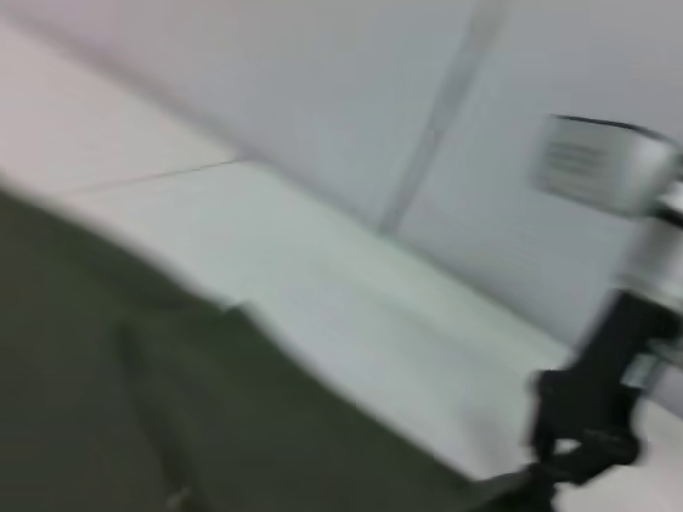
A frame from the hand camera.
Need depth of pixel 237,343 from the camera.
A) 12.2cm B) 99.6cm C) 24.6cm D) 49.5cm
D)
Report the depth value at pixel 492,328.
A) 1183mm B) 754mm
B)
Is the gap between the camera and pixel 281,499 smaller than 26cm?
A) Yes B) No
B)
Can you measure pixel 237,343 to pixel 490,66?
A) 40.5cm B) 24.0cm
A)
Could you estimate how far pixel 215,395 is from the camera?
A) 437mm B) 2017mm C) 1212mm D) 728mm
A)
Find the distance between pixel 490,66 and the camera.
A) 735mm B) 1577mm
A)
